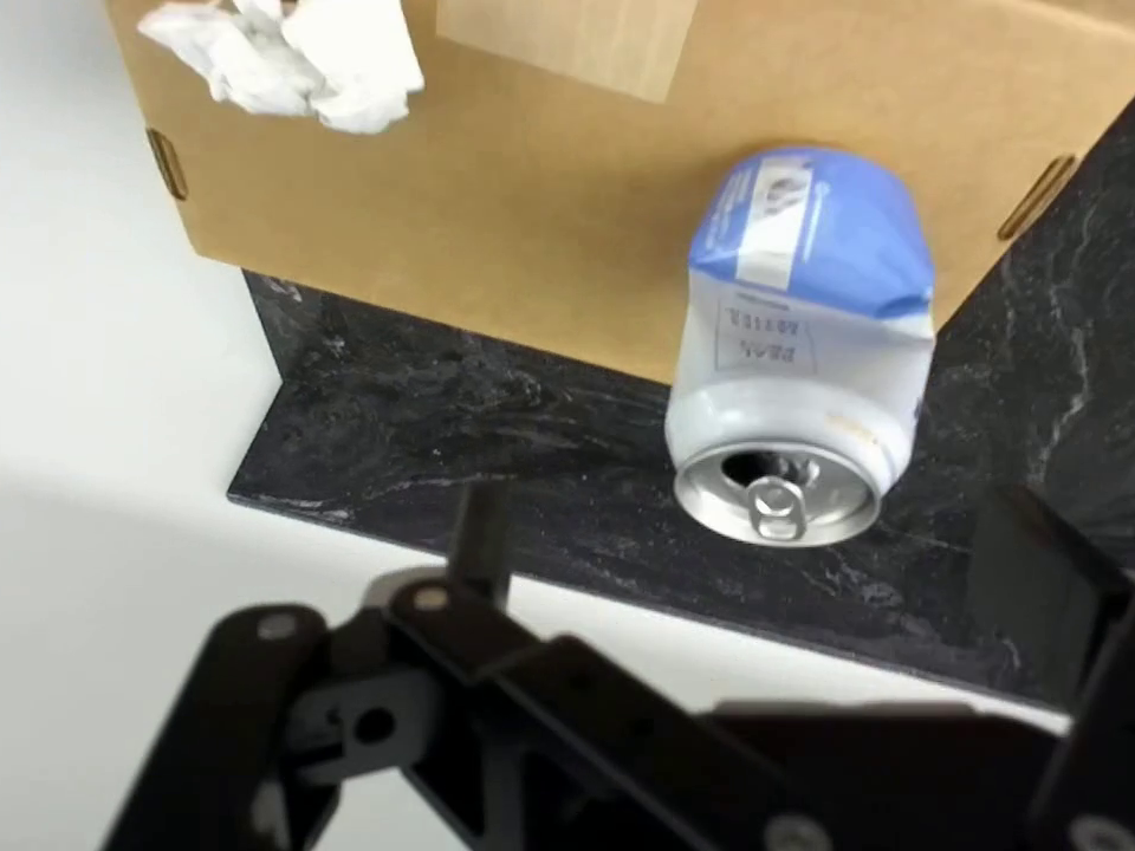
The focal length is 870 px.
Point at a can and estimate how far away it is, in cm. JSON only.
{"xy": [806, 350], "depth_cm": 22.8}
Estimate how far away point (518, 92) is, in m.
0.282
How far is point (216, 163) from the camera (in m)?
0.345
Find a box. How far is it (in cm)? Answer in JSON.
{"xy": [497, 220], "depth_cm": 33.4}
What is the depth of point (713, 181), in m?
0.294
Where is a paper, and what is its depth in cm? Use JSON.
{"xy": [323, 63], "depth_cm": 25.3}
